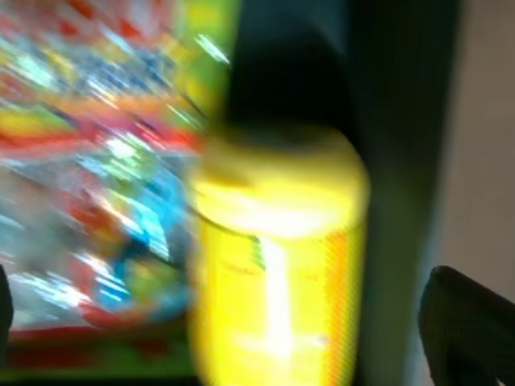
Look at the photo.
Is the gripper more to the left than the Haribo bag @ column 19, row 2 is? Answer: Nope
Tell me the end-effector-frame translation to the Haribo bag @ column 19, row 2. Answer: 5.8 centimeters to the left; 4.3 centimeters up; 7.4 centimeters forward
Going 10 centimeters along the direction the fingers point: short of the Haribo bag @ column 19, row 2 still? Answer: Nope
